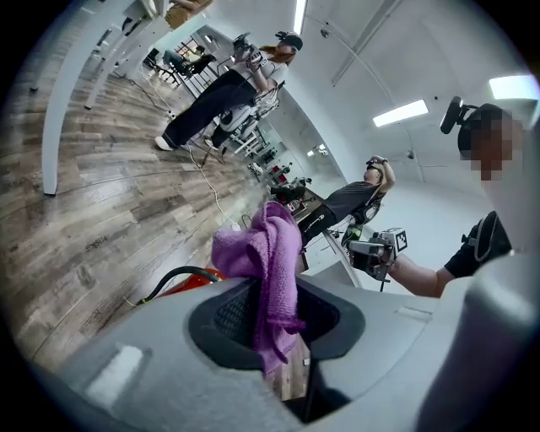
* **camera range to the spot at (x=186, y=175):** 0.97 m
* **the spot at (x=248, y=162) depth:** 3.93 m
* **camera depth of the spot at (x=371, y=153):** 2.94 m
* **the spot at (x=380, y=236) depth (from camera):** 0.31 m
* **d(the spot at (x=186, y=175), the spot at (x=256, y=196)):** 1.60 m
